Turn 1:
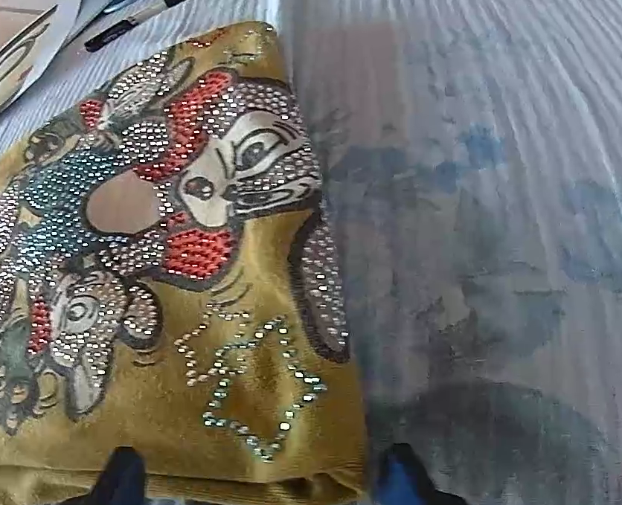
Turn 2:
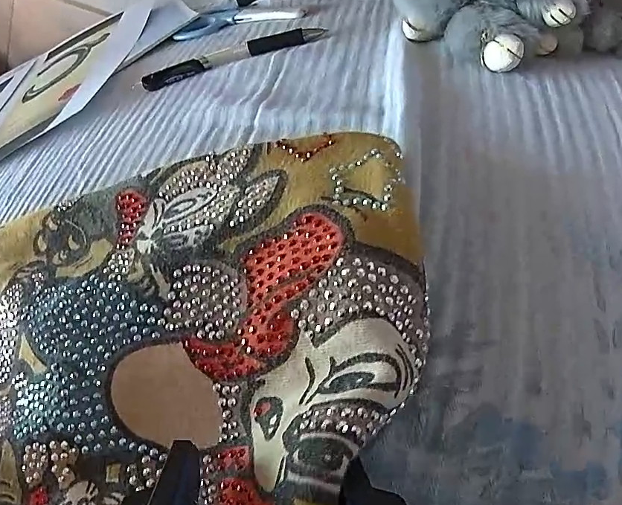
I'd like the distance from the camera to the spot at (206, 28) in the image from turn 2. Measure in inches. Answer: 14.3
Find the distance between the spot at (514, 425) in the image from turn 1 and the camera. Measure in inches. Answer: 4.5
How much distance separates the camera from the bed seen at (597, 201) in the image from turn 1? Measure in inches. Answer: 5.6
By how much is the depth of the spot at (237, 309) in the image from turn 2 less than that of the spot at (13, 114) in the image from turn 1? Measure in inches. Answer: 8.8
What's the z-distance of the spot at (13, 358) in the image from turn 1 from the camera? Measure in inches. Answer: 6.5
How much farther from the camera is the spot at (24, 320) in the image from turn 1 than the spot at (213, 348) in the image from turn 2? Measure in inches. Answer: 1.5
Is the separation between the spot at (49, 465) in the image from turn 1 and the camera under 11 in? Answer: Yes.
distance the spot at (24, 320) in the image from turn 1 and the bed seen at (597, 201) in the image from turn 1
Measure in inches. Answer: 9.3
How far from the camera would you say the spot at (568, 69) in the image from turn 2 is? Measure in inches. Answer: 8.7
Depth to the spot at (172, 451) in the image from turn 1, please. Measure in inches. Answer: 4.7
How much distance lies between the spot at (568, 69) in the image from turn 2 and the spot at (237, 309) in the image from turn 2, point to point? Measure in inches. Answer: 9.0
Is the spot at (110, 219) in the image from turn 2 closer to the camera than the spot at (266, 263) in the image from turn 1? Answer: No.
